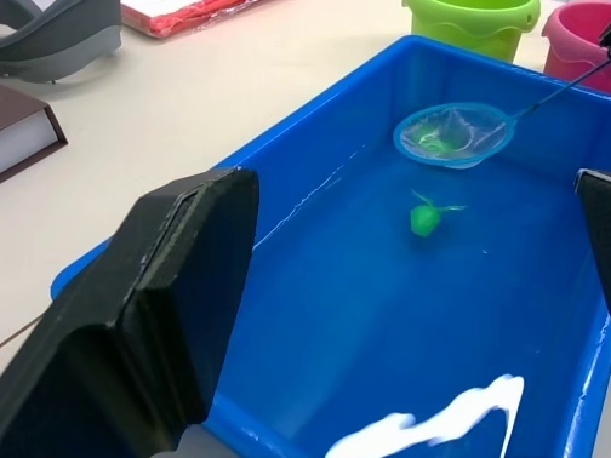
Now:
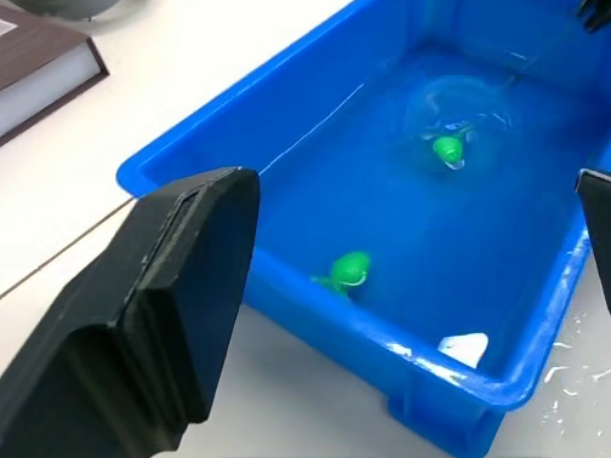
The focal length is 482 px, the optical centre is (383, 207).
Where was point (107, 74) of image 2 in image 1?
[64, 143]
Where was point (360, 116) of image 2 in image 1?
[340, 201]
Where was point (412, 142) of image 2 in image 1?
[395, 230]
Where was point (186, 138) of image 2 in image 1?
hidden
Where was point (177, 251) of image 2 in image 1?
on the gripper
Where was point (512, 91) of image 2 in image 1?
[496, 176]
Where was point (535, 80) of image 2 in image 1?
[519, 165]
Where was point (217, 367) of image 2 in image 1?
on the gripper
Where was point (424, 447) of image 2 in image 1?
out of view
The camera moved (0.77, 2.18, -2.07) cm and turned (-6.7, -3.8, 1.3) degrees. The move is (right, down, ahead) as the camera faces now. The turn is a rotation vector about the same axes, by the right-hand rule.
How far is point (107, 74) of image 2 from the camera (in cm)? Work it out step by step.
Same point in image 1: (64, 143)
Lens distortion: small
Without the rotation = (64, 143) rotated by (6.7, 3.8, -1.3) degrees = (100, 95)
Parallax in y = 95 - 74 = 21 px
Pixels from centre = 95 - 207 = -112 px
Depth = (focal length × move down - pixels from centre × move ahead) / parallax = (482 × 2.18 - (-112) × (-2.07)) / 21 = (1050.76 - 231.84) / 21 = 818.92 / 21 = 39.0 cm
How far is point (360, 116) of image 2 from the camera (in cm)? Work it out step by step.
Same point in image 1: (340, 201)
Lens distortion: small
Without the rotation = (340, 201) rotated by (6.7, 3.8, -1.3) degrees = (371, 145)
Parallax in y = 145 - 116 = 29 px
Pixels from centre = 145 - 207 = -62 px
Depth = (focal length × move down - pixels from centre × move ahead) / parallax = (482 × 2.18 - (-62) × (-2.07)) / 29 = (1050.76 - 128.34) / 29 = 922.42 / 29 = 31.8 cm
